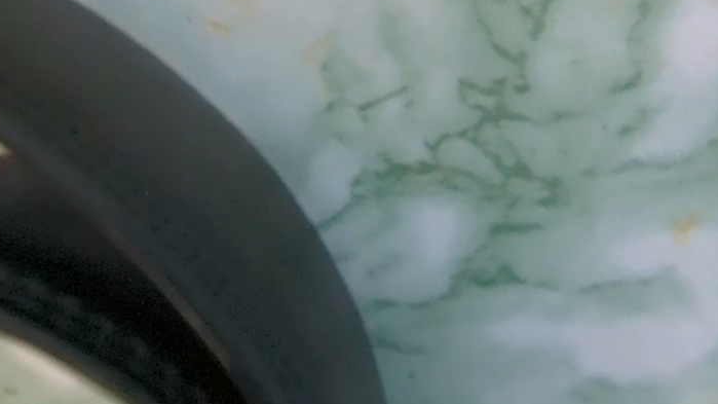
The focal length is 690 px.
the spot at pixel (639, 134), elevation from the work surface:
0.00 meters
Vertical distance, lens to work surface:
0.09 meters
